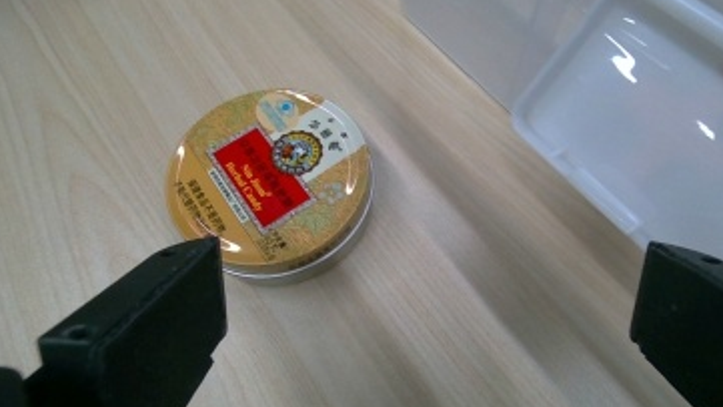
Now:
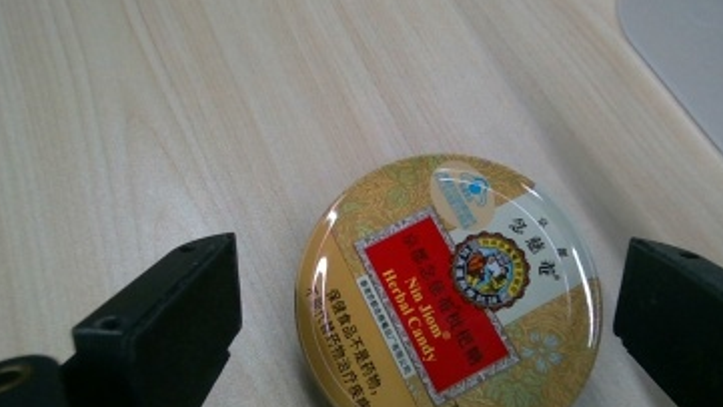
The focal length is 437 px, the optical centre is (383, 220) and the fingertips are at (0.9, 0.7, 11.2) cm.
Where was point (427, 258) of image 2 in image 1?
[255, 152]
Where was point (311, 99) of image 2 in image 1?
[185, 84]
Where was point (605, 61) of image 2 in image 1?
[394, 33]
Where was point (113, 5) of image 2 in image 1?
[26, 40]
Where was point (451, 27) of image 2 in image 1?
[286, 26]
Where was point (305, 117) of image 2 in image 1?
[181, 97]
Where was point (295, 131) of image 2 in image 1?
[174, 107]
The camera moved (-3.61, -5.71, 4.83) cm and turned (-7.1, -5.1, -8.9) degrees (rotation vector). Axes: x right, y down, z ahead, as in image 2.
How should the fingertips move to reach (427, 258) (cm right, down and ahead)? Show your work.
In image 1: (255, 152)
Lens distortion: small
Without the rotation = (255, 152) rotated by (7.1, 5.1, 8.9) degrees = (309, 81)
Shift in y = 81 - 258 = -177 px
Pixels from centre = 81 - 220 = -139 px
Depth = (focal length * move down - pixels from centre * move ahead) / shift = (437 * (-5.71) - (-139) * 4.83) / (-177) = (-2495.27 - (-671.37)) / (-177) = -1823.9 / (-177) = 10.3 cm
Right of the camera = (x - centre x) * depth / focal length = (427 - 383) * 10.3 / 437 = 1.0 cm
Down from the camera = (y - centre y) * depth / focal length = (258 - 220) * 10.3 / 437 = 0.9 cm
From the fingertips = (right, down, depth) - fingertips = (1.0, 0.9, 10.3) - (0.9, 0.7, 11.2) = (0.1, 0.2, -0.9) cm
If I closed now, would that point be between the fingertips? yes
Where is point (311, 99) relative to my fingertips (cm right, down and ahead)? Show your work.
In image 1: (185, 84)
Lens distortion: small
Without the rotation = (185, 84) rotated by (7.1, 5.1, 8.9) degrees = (249, 1)
Shift in y = 1 - 99 = -98 px
Pixels from centre = 1 - 220 = -219 px
Depth = (focal length * move down - pixels from centre * move ahead) / shift = (437 * (-5.71) - (-219) * 4.83) / (-98) = (-2495.27 - (-1057.77)) / (-98) = -1437.5 / (-98) = 14.7 cm
Right of the camera = (x - centre x) * depth / focal length = (311 - 383) * 14.7 / 437 = -2.4 cm
Down from the camera = (y - centre y) * depth / focal length = (99 - 220) * 14.7 / 437 = -4.1 cm
From the fingertips = (right, down, depth) - fingertips = (-2.4, -4.1, 14.7) - (0.9, 0.7, 11.2) = (-3.3, -4.8, 3.5) cm
If I closed now, would that point be between the fingertips? no
